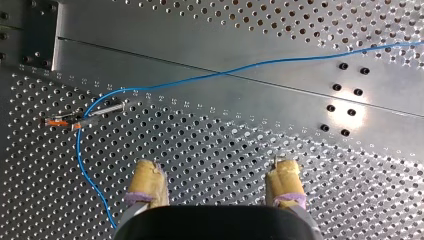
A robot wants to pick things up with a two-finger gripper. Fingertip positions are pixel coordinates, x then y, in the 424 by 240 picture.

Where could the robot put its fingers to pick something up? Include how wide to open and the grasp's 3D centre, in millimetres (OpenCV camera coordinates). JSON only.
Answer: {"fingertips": [[79, 104], [96, 132]], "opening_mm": 35, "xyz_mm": [-137, -10, 331]}

